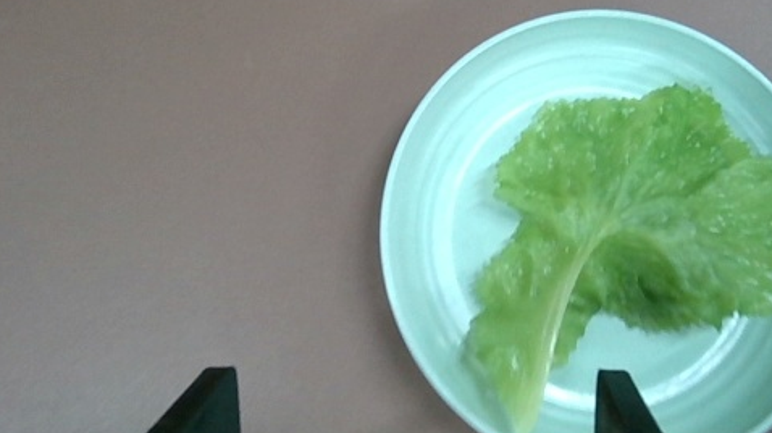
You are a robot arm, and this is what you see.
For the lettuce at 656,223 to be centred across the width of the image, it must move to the left.
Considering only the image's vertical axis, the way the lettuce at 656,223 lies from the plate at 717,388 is up.
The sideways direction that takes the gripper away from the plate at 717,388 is left.
